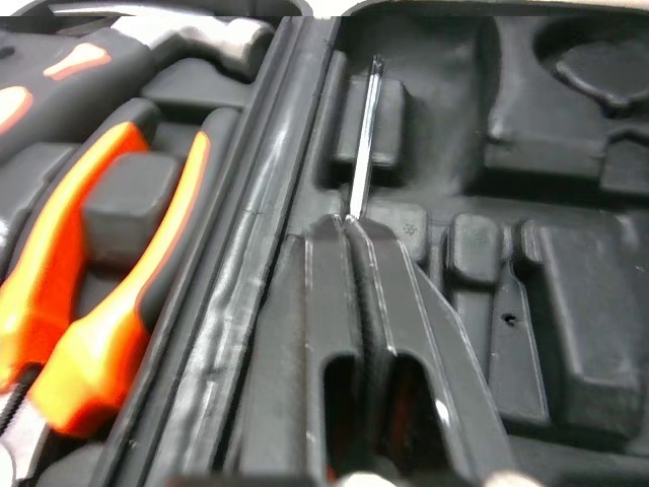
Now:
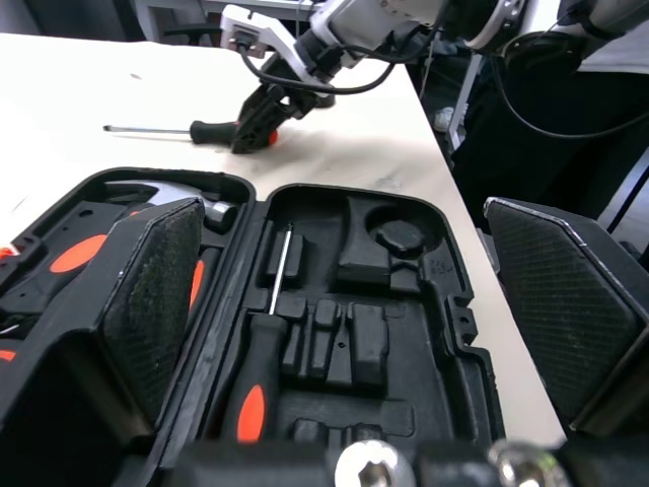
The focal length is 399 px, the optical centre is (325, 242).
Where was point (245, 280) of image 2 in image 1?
[292, 173]
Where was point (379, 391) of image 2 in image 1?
[615, 442]
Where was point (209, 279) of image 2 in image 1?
[215, 173]
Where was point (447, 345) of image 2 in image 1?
out of view
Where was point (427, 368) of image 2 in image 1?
out of view
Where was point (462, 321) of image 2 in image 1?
out of view
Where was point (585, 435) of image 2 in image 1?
on the gripper
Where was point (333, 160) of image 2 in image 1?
out of view
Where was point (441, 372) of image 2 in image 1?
out of view
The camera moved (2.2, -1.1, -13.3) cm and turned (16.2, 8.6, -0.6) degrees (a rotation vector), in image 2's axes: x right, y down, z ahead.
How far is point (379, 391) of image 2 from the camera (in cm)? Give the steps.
In image 1: (615, 442)
Lens distortion: too large to triangulate
Estimated depth ~ 21.2 cm
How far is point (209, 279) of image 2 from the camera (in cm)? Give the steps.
In image 1: (215, 173)
Lens distortion: small
With the camera's turn undone = (215, 173) rotated by (-16.2, -8.6, 0.6) degrees = (148, 285)
Parallax in x = 148 - 209 = -61 px
Pixels from centre = 148 - 325 = -177 px
Depth = (focal length * move right - pixels from centre * move ahead) / parallax = (399 * 2.2 - (-177) * (-13.3)) / (-61) = (877.8 - 2354.1) / (-61) = -1476.3 / (-61) = 24.2 cm
